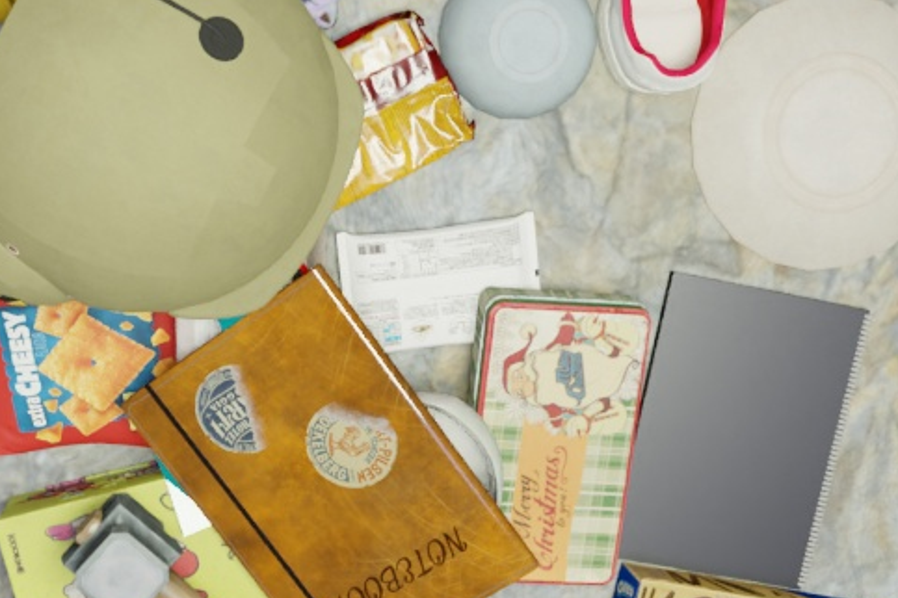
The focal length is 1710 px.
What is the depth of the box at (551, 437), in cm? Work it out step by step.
Endpoints: (570, 294), (540, 584)
Actual size ≈ 19.9 cm
Apparent size = √((570 − 540)² + (584 − 294)²) = 292 px
Distance from the camera = focal length × actual size / apparent size = 1710 × 19.9 / 292 = 116.5 cm
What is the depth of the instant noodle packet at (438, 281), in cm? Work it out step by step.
Endpoints: (338, 284), (538, 262)
Actual size ≈ 13.6 cm
Apparent size = √((538 − 338)² + (284 − 262)²) = 201 px
Distance from the camera = focal length × actual size / apparent size = 1710 × 13.6 / 201 = 115.7 cm
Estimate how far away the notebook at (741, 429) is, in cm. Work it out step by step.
Endpoints: (768, 288), (709, 574)
Actual size ≈ 20.7 cm
Apparent size = √((768 − 709)² + (574 − 288)²) = 292 px
Distance from the camera = focal length × actual size / apparent size = 1710 × 20.7 / 292 = 121.2 cm
